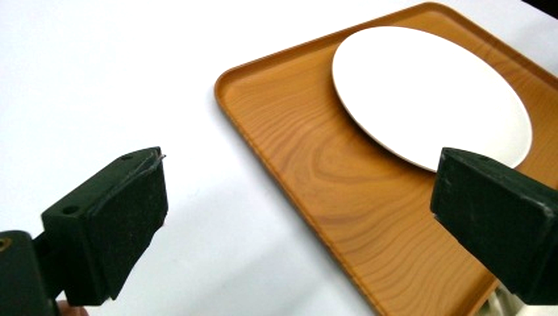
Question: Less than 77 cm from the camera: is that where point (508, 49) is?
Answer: yes

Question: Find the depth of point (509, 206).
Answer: 6.9 cm

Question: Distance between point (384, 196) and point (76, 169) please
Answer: 23.3 cm

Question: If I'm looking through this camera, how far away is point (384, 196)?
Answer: 22.9 cm

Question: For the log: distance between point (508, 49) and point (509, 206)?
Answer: 41.7 cm

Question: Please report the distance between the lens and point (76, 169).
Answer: 20.3 cm

